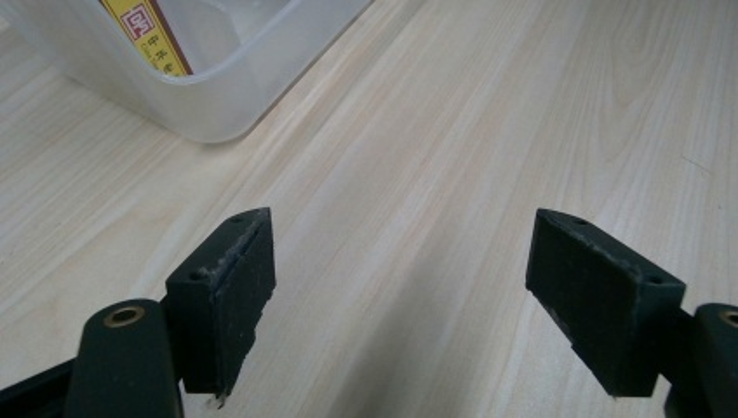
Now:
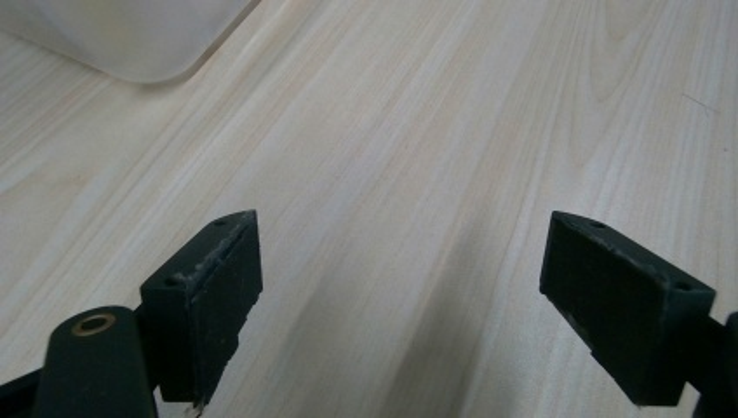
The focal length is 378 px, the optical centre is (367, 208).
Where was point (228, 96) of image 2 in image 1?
[288, 149]
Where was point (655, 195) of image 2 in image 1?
[657, 247]
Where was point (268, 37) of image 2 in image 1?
[321, 98]
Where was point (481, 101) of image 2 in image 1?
[504, 159]
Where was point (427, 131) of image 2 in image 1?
[458, 184]
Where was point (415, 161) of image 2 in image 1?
[448, 210]
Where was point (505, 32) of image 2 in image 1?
[525, 97]
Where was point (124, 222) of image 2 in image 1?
hidden
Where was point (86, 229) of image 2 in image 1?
[172, 262]
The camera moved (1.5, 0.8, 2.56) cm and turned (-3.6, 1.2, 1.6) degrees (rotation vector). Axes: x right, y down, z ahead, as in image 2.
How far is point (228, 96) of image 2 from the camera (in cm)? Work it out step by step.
In image 1: (288, 149)
Lens distortion: small
Corrected for the turn = (288, 149) rotated by (3.6, -1.2, -1.6) degrees = (277, 126)
Parallax in x = 277 − 228 = 49 px
Pixels from centre = 277 − 367 = -90 px
Depth = (focal length × move right − pixels from centre × move ahead) ÷ parallax = (378 × 1.5 − (-90) × 2.56) ÷ 49 = (567 − (-230.4)) ÷ 49 = 797.4 ÷ 49 = 16.3 cm
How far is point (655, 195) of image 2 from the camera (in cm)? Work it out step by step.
In image 1: (657, 247)
Lens distortion: small
Corrected for the turn = (657, 247) rotated by (3.6, -1.2, -1.6) degrees = (644, 215)
Parallax in y = 215 − 195 = 20 px
Pixels from centre = 215 − 208 = 7 px
Depth = (focal length × move down − pixels from centre × move ahead) ÷ parallax = (378 × 0.8 − 7 × 2.56) ÷ 20 = (302.4 − 17.92) ÷ 20 = 284.48 ÷ 20 = 14.2 cm
